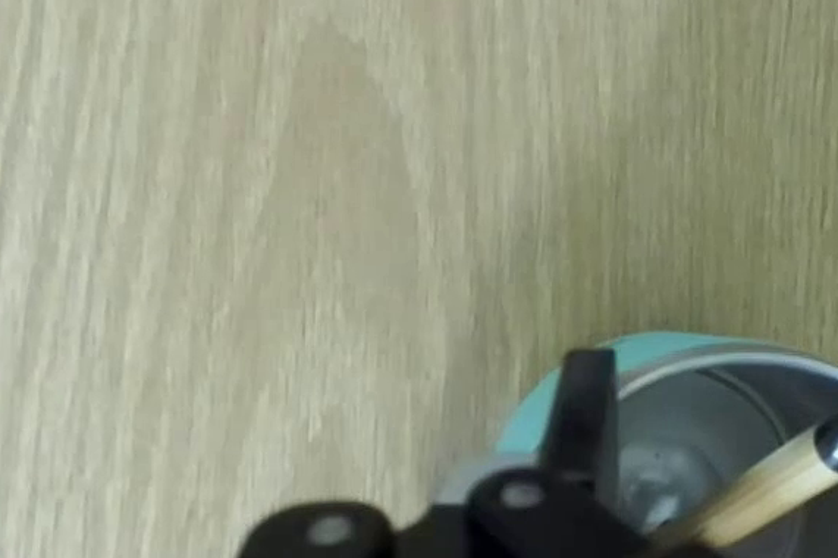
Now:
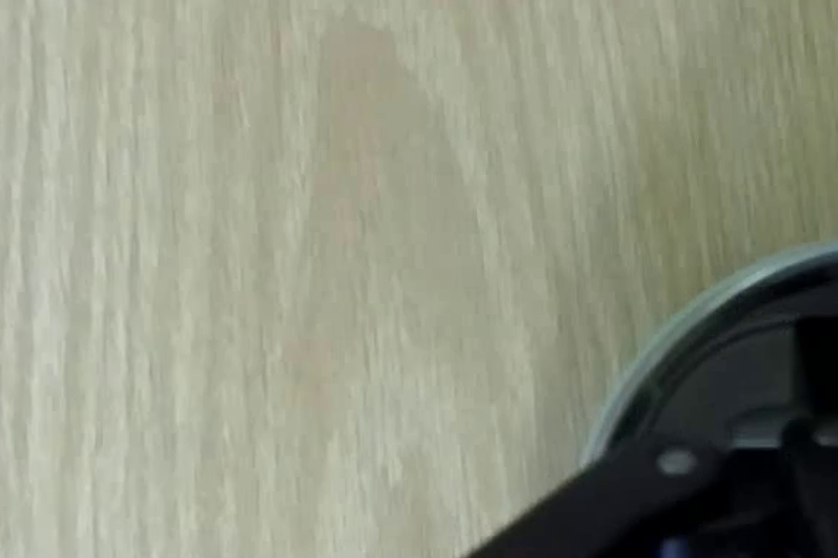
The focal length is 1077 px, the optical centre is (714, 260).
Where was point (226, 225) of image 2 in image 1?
[193, 192]
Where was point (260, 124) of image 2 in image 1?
[236, 108]
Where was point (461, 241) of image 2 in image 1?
[401, 238]
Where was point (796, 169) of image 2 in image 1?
[692, 220]
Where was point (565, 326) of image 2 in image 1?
[480, 323]
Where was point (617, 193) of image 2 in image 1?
[540, 217]
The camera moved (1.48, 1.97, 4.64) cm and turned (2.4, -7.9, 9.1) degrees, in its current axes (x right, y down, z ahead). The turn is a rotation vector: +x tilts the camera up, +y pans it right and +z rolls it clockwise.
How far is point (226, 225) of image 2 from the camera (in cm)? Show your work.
Same point in image 1: (193, 192)
Lens distortion: small
With the camera's turn undone = (193, 192) rotated by (-2.4, 7.9, -9.1) degrees = (365, 307)
Shift in x = 365 - 226 = 139 px
Pixels from centre = 365 - 714 = -349 px
Depth = (focal length · move right - pixels from centre · move ahead) / shift = (1077 · 1.48 - (-349) · 4.64) / 139 = (1593.96 - (-1619.36)) / 139 = 3213.32 / 139 = 23.1 cm
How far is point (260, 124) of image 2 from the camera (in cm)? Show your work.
Same point in image 1: (236, 108)
Lens distortion: small
With the camera's turn undone = (236, 108) rotated by (-2.4, 7.9, -9.1) degrees = (392, 222)
Shift in x = 392 - 260 = 132 px
Pixels from centre = 392 - 714 = -322 px
Depth = (focal length · move right - pixels from centre · move ahead) / shift = (1077 · 1.48 - (-322) · 4.64) / 132 = (1593.96 - (-1494.08)) / 132 = 3088.04 / 132 = 23.4 cm
